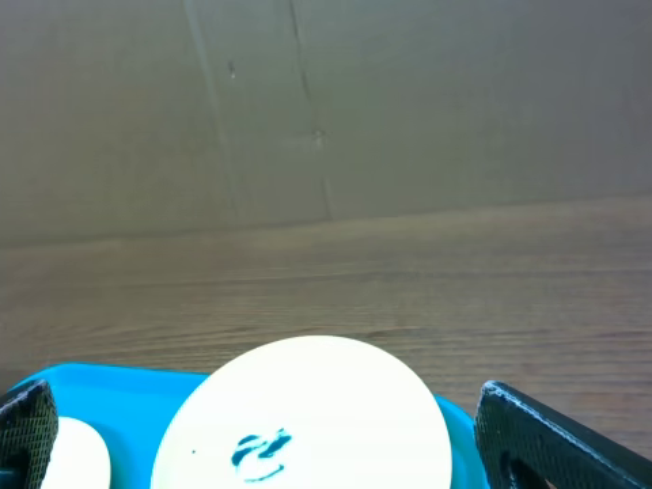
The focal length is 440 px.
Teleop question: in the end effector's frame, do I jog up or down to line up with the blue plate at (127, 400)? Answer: down
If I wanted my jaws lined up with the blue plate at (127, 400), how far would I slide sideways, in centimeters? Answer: 12.5cm left
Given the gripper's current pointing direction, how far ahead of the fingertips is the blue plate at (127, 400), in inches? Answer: 9.0in
